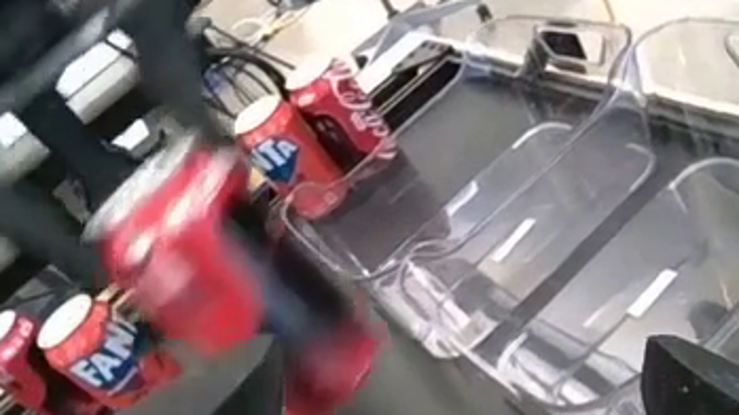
Q: Find the depth of the point at (445,109). Tell me briefly.
A: The point at (445,109) lies at roughly 75.6 cm from the camera.
Q: Find the depth of the point at (479,183). Tell me briefly.
A: The point at (479,183) lies at roughly 61.8 cm from the camera.
Q: Find the depth of the point at (642,301). Tell me briefly.
A: The point at (642,301) lies at roughly 42.8 cm from the camera.
Q: Find the depth of the point at (477,185). Tell me briefly.
A: The point at (477,185) lies at roughly 61.7 cm from the camera.
